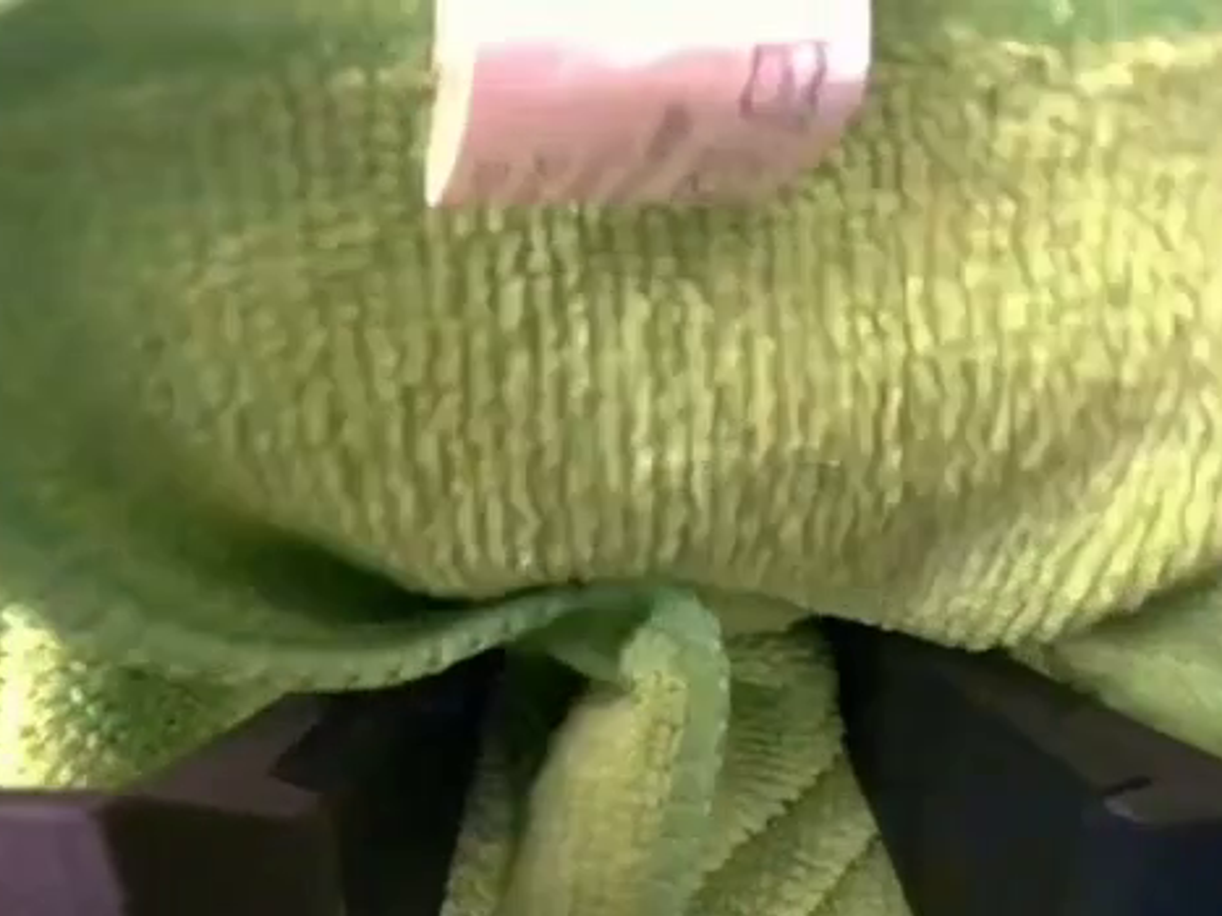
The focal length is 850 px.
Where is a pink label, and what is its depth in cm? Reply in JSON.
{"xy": [642, 95], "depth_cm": 5.7}
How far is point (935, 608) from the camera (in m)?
0.078
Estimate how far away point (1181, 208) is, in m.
0.067
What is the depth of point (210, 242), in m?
0.062
